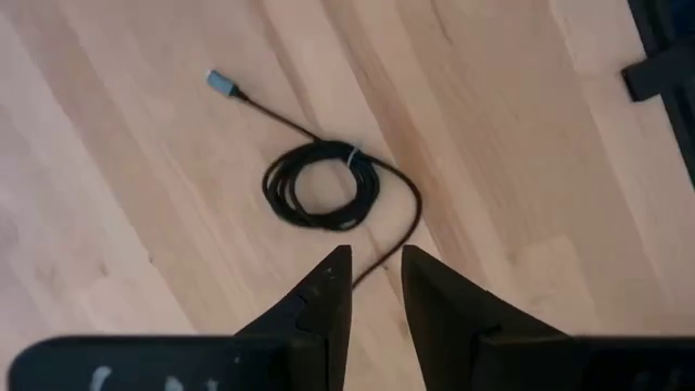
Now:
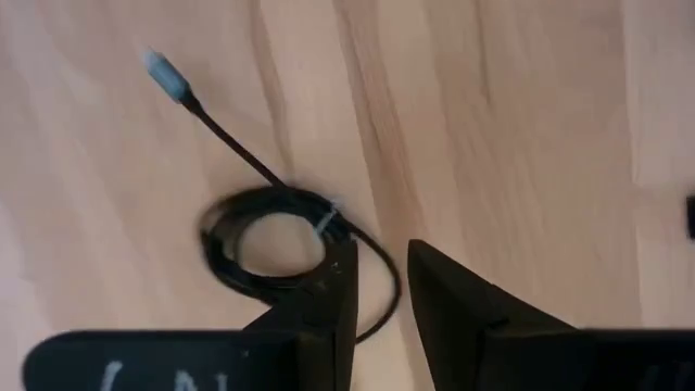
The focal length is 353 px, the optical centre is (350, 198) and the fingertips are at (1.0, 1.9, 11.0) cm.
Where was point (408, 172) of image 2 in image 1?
[404, 110]
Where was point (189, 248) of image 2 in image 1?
[253, 200]
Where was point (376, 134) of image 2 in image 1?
[375, 90]
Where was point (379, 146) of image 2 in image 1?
[379, 98]
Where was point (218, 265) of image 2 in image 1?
[280, 210]
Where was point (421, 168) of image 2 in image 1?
[413, 105]
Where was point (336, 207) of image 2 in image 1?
[357, 147]
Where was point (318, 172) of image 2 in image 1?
[339, 125]
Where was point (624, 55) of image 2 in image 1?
out of view
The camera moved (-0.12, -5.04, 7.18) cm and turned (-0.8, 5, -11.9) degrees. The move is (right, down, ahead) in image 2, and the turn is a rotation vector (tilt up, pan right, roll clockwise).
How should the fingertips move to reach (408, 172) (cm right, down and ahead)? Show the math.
Match in image 1: (404, 110)
Lens distortion: small
Without the rotation = (404, 110) rotated by (0.8, -5, 11.9) degrees = (390, 116)
Parallax in y = 116 - 172 = -56 px
Pixels from centre = 116 - 198 = -82 px
Depth = (focal length * move down - pixels from centre * move ahead) / parallax = (353 * (-5.04) - (-82) * 7.18) / (-56) = (-1779.12 - (-588.76)) / (-56) = -1190.36 / (-56) = 21.3 cm
Right of the camera = (x - centre x) * depth / focal length = (408 - 350) * 21.3 / 353 = 3.5 cm
Down from the camera = (y - centre y) * depth / focal length = (172 - 198) * 21.3 / 353 = -1.6 cm
From the fingertips = (right, down, depth) - fingertips = (3.5, -1.6, 21.3) - (1.0, 1.9, 11.0) = (2.5, -3.5, 10.3) cm
Is that point where the fingertips would close? no
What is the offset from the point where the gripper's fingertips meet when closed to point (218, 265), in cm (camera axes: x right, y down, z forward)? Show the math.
Match in image 1: (280, 210)
Lens distortion: small
Without the rotation = (280, 210) rotated by (0.8, -5, 11.9) degrees = (247, 187)
Parallax in y = 187 - 265 = -78 px
Pixels from centre = 187 - 198 = -11 px
Depth = (focal length * move down - pixels from centre * move ahead) / parallax = (353 * (-5.04) - (-11) * 7.18) / (-78) = (-1779.12 - (-78.98)) / (-78) = -1700.14 / (-78) = 21.8 cm
Right of the camera = (x - centre x) * depth / focal length = (218 - 350) * 21.8 / 353 = -8.2 cm
Down from the camera = (y - centre y) * depth / focal length = (265 - 198) * 21.8 / 353 = 4.1 cm
From the fingertips = (right, down, depth) - fingertips = (-8.2, 4.1, 21.8) - (1.0, 1.9, 11.0) = (-9.2, 2.2, 10.8) cm
Is that point where the fingertips would close? no
